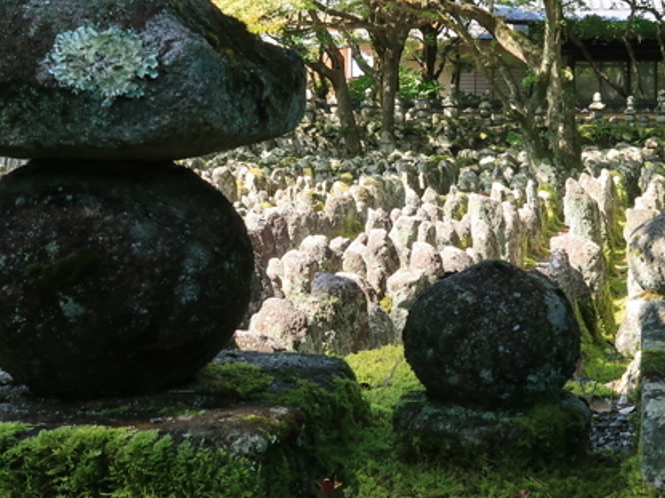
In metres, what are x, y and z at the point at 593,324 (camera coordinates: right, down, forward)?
(2.15, 0.62, 7.33)

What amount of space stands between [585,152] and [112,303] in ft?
54.2

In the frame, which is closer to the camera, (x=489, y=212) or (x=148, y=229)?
(x=148, y=229)

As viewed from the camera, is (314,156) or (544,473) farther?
(314,156)

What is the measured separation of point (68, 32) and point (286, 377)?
5.83ft

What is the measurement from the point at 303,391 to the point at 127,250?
39.0 inches

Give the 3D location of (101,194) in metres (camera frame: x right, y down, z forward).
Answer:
(-0.86, -0.22, 3.65)

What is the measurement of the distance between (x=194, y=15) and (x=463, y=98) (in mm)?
26987

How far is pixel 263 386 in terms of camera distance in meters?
4.09

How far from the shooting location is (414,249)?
328 inches

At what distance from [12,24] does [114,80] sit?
18.3 inches

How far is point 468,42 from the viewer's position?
59.8ft

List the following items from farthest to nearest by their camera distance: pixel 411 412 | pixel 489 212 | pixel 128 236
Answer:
pixel 489 212 > pixel 411 412 > pixel 128 236

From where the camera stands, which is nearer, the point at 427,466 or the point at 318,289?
the point at 427,466

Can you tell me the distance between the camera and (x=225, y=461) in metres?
3.33

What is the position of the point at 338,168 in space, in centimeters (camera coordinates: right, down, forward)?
(17, -159, 1794)

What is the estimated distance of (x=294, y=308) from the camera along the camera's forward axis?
6431mm

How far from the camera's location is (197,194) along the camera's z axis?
3.86m

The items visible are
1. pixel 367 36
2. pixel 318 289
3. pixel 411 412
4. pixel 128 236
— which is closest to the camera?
pixel 128 236

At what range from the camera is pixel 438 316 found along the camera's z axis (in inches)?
166

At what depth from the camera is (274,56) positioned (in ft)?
12.4

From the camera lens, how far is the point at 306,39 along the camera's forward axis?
2858 centimetres

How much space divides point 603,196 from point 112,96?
923 centimetres
